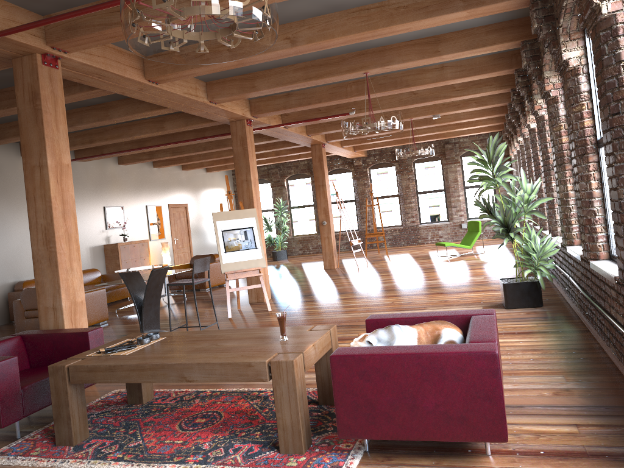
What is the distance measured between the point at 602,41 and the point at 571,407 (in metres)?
2.32

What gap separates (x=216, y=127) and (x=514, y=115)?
5883 mm

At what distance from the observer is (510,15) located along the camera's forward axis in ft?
20.4

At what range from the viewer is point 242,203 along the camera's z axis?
8.46 meters

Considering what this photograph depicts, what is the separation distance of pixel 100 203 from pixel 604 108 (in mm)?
11336

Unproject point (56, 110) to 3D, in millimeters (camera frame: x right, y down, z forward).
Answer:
(-2374, -917, 5025)

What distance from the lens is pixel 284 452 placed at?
307 centimetres

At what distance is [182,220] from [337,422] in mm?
13623

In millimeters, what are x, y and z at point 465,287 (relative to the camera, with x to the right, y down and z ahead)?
(2365, 1203, 8297)

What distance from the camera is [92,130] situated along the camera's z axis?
1001 cm

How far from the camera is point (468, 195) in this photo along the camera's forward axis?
17.0 m

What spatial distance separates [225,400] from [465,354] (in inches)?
85.1

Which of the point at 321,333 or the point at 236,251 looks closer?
the point at 321,333

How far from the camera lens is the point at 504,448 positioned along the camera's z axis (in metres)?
2.88

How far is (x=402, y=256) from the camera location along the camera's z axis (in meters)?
14.6

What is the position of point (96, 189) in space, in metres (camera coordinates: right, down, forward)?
(-4.99, -0.45, 12.50)

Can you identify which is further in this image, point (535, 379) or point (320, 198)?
point (320, 198)

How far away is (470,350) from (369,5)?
152 inches

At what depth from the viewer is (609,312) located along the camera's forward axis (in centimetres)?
415

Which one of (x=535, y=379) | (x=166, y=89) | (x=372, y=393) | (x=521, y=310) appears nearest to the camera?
(x=372, y=393)

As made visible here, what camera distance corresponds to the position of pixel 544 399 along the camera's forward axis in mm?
3502

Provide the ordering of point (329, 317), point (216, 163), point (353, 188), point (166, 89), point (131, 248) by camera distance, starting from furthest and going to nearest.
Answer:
point (353, 188) > point (216, 163) > point (131, 248) > point (329, 317) > point (166, 89)

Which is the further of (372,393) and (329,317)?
(329,317)
